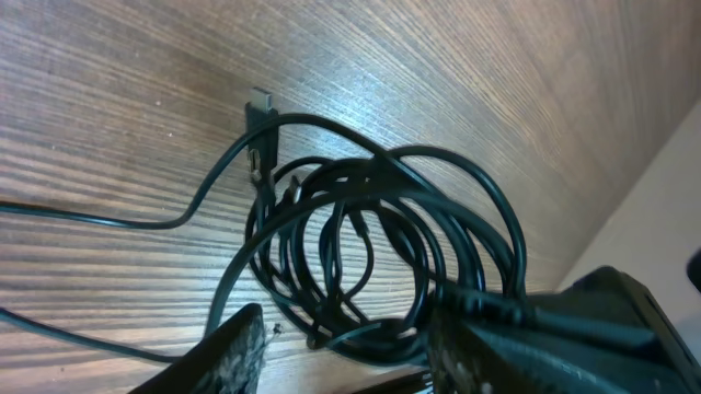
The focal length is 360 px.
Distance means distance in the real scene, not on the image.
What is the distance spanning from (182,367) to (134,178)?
130 millimetres

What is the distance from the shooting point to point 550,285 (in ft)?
2.395

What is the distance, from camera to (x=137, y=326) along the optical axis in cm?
20.2

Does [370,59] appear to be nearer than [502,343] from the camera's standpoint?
No

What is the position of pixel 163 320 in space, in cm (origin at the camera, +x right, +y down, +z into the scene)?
(-11.2, 7.3, 21.1)

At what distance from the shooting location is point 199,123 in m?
0.167

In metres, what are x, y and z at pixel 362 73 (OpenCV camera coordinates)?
(0.006, -0.072, 0.206)

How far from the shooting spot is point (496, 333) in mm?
113

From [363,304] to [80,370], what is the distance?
0.215 metres

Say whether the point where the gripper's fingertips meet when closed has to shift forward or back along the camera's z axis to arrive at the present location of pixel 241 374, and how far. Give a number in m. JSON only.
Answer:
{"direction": "back", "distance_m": 0.019}

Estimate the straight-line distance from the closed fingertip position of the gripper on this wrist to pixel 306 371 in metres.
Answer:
0.276

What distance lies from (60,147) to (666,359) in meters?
0.235

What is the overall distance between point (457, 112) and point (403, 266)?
0.153 m

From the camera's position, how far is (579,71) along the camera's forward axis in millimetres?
356

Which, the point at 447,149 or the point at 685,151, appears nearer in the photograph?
the point at 447,149

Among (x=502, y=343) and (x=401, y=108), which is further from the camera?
(x=401, y=108)

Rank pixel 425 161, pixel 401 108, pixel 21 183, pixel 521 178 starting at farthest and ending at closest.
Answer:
pixel 521 178
pixel 425 161
pixel 401 108
pixel 21 183

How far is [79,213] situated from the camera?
156 millimetres

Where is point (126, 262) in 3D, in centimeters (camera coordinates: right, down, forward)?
(-11.5, 3.3, 18.0)

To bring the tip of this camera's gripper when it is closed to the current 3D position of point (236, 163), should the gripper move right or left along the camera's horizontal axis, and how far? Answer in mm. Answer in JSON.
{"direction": "left", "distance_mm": 60}

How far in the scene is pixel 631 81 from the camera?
442mm

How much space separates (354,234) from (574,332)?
0.172 metres

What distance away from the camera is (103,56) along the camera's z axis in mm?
134

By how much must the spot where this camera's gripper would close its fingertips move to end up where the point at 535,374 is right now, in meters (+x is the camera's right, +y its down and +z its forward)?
(0.059, 0.022, 0.016)

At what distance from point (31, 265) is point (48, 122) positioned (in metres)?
0.067

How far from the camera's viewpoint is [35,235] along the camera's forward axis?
15.1cm

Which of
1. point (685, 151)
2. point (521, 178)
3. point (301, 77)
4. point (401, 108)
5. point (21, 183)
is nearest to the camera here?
point (21, 183)
